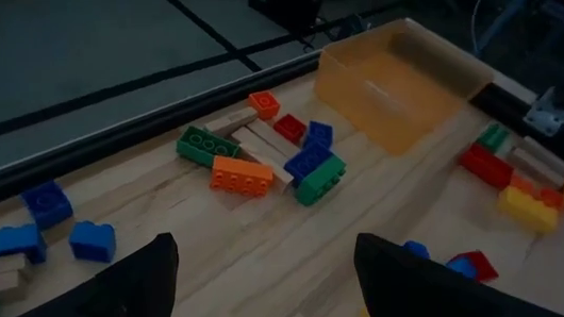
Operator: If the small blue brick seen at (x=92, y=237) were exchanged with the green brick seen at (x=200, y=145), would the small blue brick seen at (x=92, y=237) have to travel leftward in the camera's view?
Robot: no
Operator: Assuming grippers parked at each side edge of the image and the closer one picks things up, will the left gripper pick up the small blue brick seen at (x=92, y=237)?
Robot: yes
